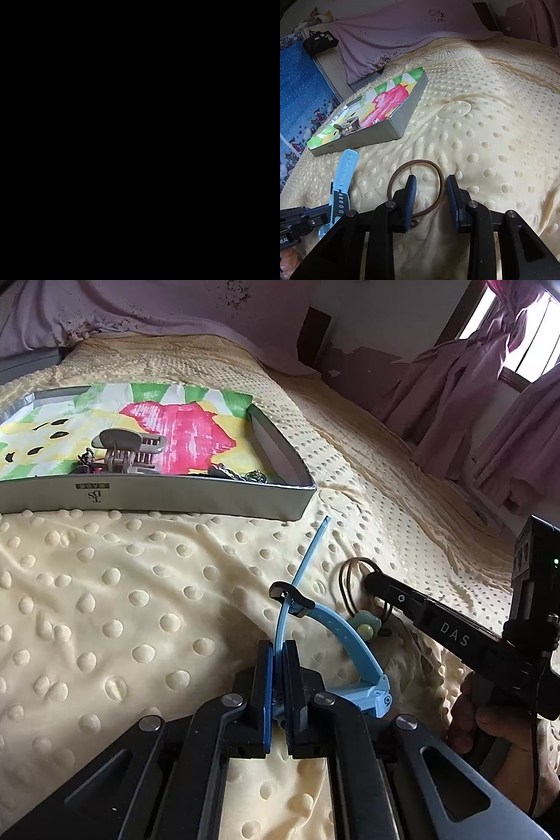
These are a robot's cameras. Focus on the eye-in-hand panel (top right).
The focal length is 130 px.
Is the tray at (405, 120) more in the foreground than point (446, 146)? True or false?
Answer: false
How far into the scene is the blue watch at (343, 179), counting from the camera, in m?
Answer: around 0.130 meters
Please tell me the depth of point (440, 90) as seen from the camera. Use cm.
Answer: around 25.0 centimeters
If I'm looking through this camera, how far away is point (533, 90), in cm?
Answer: around 22.2 centimeters
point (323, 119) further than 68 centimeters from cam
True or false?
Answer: true
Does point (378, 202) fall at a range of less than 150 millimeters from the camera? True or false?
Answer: true
